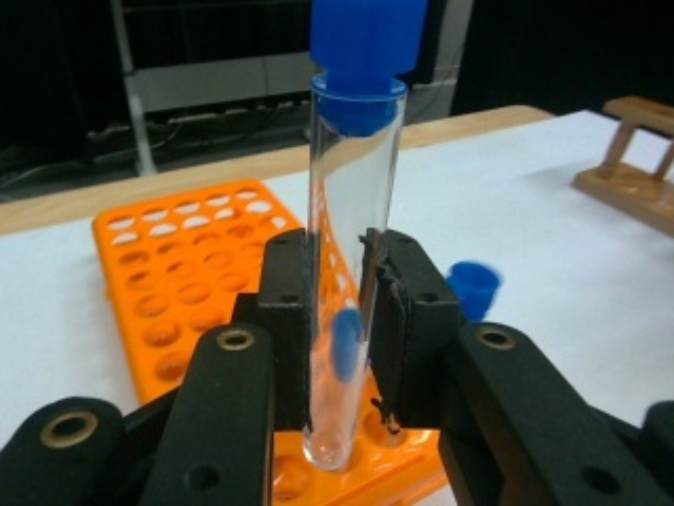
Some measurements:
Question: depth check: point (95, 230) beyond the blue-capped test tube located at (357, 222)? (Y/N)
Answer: Y

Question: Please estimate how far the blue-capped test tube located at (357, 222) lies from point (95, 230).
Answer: 26.2 cm

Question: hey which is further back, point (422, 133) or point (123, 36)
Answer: Point (123, 36)

